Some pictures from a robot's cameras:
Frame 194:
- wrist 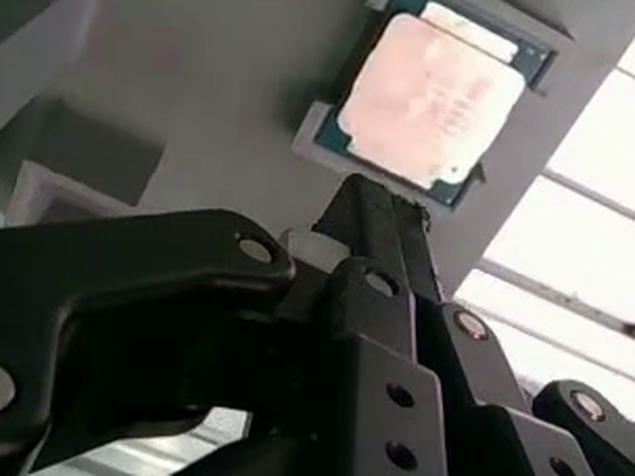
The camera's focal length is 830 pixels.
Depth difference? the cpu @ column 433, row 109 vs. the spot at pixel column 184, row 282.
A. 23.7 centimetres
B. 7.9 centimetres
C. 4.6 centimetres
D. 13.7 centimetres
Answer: D. 13.7 centimetres
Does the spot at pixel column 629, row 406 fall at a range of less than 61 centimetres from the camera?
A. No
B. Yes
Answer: B. Yes
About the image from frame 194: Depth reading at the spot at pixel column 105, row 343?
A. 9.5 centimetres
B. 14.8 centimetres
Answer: A. 9.5 centimetres
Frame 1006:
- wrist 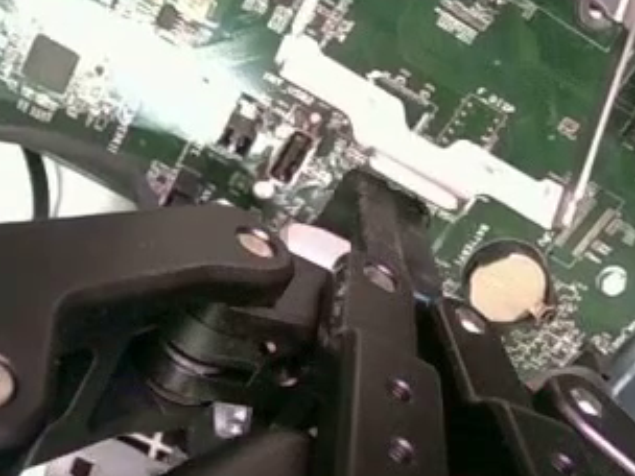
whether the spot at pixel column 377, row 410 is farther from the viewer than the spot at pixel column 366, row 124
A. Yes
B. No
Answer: B. No
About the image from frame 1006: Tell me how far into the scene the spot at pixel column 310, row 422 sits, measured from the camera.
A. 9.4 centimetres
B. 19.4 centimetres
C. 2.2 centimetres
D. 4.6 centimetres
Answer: A. 9.4 centimetres
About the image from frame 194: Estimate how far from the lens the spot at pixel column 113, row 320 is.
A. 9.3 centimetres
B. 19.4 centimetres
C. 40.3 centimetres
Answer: A. 9.3 centimetres
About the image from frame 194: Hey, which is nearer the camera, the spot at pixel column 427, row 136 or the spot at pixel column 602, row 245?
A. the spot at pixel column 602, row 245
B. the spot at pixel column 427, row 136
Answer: B. the spot at pixel column 427, row 136
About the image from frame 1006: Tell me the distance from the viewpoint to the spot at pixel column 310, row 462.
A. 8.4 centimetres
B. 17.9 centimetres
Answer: A. 8.4 centimetres
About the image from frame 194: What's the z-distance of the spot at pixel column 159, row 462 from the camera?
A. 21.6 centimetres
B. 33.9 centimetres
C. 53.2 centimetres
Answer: B. 33.9 centimetres
